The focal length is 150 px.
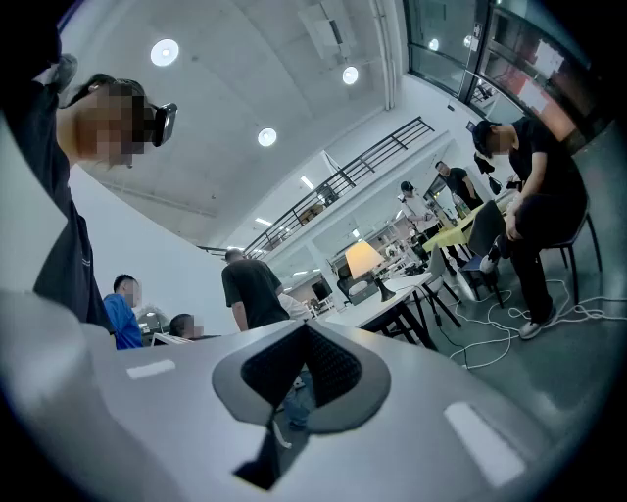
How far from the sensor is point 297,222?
4.737 metres

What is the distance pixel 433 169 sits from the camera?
392.8cm

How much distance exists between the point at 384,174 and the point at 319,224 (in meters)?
2.147

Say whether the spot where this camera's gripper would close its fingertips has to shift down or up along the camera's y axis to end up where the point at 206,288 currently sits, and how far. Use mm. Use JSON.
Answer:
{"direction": "down", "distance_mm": 536}

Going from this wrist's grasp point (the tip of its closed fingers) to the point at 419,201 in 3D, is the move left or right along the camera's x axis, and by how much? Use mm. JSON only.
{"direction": "right", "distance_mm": 1876}

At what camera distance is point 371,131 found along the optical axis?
3.771 metres

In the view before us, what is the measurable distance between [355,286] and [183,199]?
585.1 cm

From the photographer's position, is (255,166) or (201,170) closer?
(201,170)

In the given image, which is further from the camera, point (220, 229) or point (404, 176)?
point (220, 229)

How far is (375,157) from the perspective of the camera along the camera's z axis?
3628 mm

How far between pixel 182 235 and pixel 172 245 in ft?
15.730

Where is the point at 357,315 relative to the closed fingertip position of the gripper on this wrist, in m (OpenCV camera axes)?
(0.289, 0.354, 0.721)

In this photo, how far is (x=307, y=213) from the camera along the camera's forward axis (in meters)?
4.451

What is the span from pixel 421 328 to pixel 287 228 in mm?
4534

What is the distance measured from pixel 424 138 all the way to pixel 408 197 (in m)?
2.580

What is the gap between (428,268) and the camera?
3.613 ft

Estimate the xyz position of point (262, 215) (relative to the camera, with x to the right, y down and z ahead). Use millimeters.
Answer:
(-2144, -1448, 6347)

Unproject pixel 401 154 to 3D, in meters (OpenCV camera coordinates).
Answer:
(2.376, -2.441, 3.148)

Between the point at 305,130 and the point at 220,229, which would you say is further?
the point at 220,229

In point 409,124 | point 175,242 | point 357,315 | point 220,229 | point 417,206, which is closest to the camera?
point 357,315

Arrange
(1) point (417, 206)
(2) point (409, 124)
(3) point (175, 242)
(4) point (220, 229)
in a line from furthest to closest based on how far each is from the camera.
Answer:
(4) point (220, 229) → (2) point (409, 124) → (1) point (417, 206) → (3) point (175, 242)

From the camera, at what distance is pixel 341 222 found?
159.58 inches

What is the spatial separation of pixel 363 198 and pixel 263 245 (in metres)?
3.646

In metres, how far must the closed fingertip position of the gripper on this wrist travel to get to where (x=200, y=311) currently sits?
2.168

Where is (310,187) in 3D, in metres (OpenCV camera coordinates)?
(-0.010, -2.664, 6.315)

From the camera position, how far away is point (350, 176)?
12.976 ft

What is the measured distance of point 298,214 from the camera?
15.432 feet
